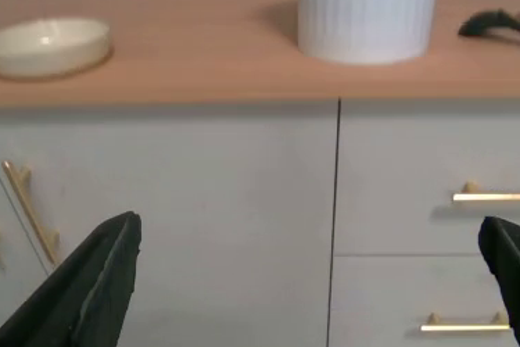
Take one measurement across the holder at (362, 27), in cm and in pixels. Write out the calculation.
Actual span ≈ 12.2 cm
Edges: (298, 27), (430, 27)
Span in the image = 430 − 298 = 132 px
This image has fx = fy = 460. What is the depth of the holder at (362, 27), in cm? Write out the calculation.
Depth = focal length × actual span ÷ span in the image = 460 × 12.2 ÷ 132 = 42.5 cm
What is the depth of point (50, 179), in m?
0.482
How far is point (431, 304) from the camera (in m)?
0.605
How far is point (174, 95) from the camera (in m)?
0.394
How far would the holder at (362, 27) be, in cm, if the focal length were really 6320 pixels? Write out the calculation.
Depth = focal length × actual span ÷ span in the image = 6320 × 12.2 ÷ 132 = 584.1 cm
